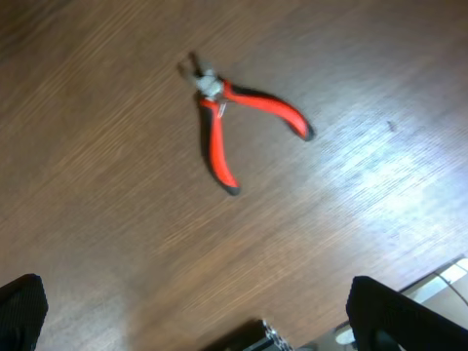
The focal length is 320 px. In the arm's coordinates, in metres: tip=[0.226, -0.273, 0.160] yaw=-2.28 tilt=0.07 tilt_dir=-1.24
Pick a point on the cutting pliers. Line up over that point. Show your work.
Cutting pliers: at (220, 92)
Going straight down, the gripper lands at: (186, 141)
Error right in the picture ≈ 0.025 m
Error up in the picture ≈ 0.040 m
Picture right, in the arm's axes = (cos(yaw), sin(yaw)) = (cos(-2.28), sin(-2.28)) = (-0.651, -0.759)
Picture up, in the arm's axes = (-sin(yaw), cos(yaw)) = (0.759, -0.651)
Move = error right × picture right + error up × picture up = 0.025 × (-0.651, -0.759) + 0.040 × (0.759, -0.651) = (0.014, -0.045) m
Goal = tip + move = (0.226, -0.273) + (0.014, -0.045) = (0.240, -0.318) m
Length of the move = √(0.014² + (-0.045)²) = 0.047 m
Lined up before moving (within 0.02 m)? 0.047 ≥ 0.02, so no
